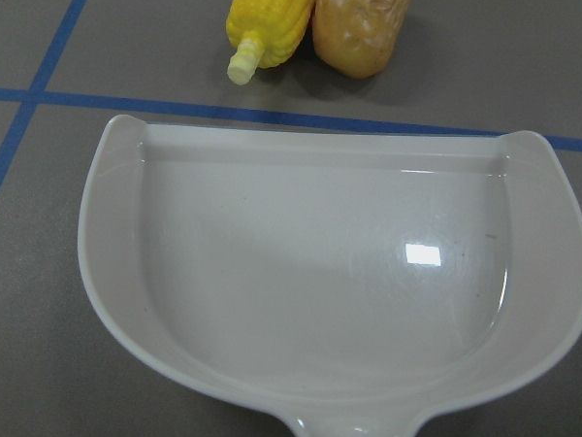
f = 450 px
Q1. nearer the camera? pixel (63,260) or pixel (340,64)
A1. pixel (63,260)

Q2. How far is pixel (56,432) from me, looking through this camera (millimetres)?
A2. 197

Q3. quick check: pixel (361,211) or pixel (371,71) closer to cam?
A3. pixel (361,211)

Q4. Please report the distance between the lens and pixel (203,165). Give it in millimetres.
A4. 264

Q5. Now find how far pixel (340,64) is from pixel (371,71). Give it in millimetres.
A5. 21

Q6. Guess how far pixel (127,125) is from the lens. Give it in millimetres.
A6. 263

